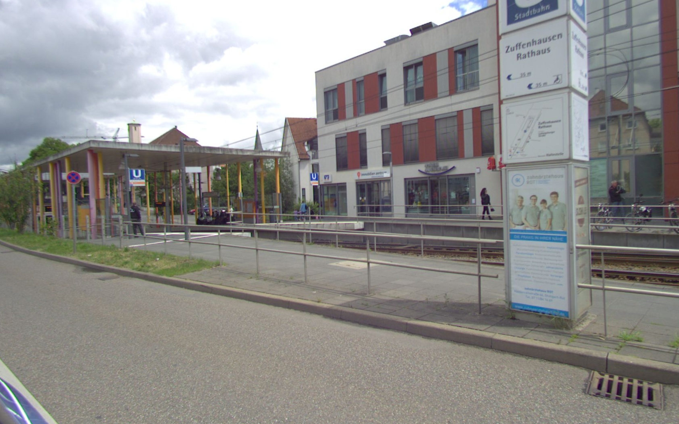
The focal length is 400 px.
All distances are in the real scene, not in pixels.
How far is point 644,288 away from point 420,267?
3.78 m

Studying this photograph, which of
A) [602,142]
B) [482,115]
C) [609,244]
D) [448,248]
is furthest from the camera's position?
[482,115]

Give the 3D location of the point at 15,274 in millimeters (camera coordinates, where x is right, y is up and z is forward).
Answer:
(-8728, -1640, 10837)

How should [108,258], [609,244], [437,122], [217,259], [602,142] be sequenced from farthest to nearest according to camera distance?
[437,122]
[602,142]
[108,258]
[217,259]
[609,244]

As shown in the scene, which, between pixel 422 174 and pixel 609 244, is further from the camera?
pixel 422 174

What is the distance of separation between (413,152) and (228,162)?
1534 centimetres

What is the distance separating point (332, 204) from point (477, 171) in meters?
18.9

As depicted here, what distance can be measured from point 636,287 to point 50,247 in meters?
20.0

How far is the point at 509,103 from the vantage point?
469 centimetres

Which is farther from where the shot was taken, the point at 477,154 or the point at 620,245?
the point at 477,154

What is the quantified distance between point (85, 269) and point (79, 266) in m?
0.55

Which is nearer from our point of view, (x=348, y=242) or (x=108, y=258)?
(x=108, y=258)

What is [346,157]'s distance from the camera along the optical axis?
32.4 m

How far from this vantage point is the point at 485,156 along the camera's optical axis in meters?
24.2

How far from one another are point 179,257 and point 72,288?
311 cm

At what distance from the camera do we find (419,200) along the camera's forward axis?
4759cm

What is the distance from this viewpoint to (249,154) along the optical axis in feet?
93.6

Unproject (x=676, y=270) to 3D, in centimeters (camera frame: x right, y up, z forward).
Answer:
(837, -141, 1011)

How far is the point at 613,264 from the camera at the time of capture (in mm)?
4183

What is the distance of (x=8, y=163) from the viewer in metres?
22.3

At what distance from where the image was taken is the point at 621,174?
56.8 m

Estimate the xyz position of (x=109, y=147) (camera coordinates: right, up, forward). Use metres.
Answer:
(-12.77, 3.52, 22.25)

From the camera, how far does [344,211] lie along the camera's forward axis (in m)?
40.2
